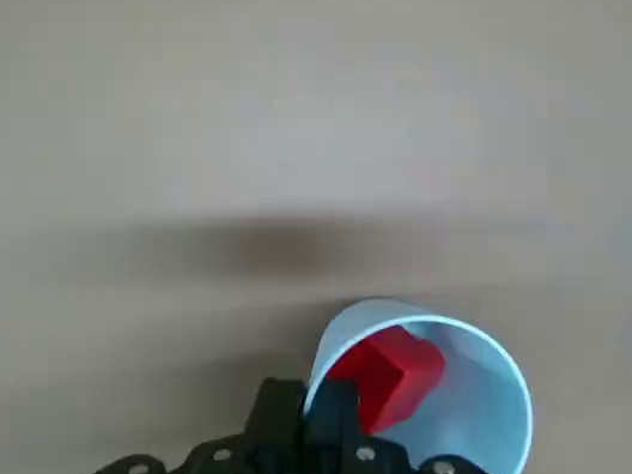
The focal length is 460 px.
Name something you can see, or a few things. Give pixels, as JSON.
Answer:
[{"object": "cup", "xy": [468, 384]}]

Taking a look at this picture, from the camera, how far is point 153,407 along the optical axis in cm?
22.7

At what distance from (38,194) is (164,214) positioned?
5.7 centimetres

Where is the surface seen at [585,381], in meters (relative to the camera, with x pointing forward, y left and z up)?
(0.233, -0.143, -0.076)

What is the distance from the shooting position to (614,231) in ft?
0.746

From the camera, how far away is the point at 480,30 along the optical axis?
0.218 meters

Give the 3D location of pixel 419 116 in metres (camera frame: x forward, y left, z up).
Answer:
(0.220, -0.049, 0.057)

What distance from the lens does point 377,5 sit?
8.48 inches

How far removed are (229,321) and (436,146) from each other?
0.428ft

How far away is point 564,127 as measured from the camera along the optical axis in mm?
222

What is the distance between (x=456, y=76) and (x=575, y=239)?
0.332 feet

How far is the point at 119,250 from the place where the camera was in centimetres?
22.1

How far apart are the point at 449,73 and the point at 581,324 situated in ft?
0.473

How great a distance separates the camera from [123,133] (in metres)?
0.217

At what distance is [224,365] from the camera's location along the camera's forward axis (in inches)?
8.93
